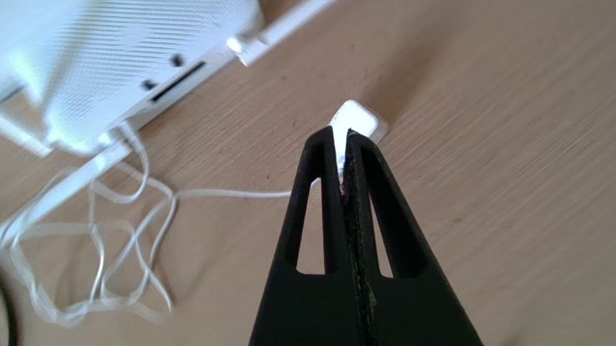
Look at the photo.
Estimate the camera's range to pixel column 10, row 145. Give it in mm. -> The camera is 391 mm from pixel column 10, row 145.
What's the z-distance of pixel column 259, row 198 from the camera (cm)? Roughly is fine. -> Roughly 35 cm from the viewpoint.
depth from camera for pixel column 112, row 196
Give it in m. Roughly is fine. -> Its depth is about 0.37 m.
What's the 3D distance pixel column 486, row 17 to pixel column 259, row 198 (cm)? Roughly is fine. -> Best guess: 24 cm.
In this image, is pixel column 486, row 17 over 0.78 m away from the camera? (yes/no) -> No
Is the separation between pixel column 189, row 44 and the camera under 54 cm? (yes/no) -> Yes
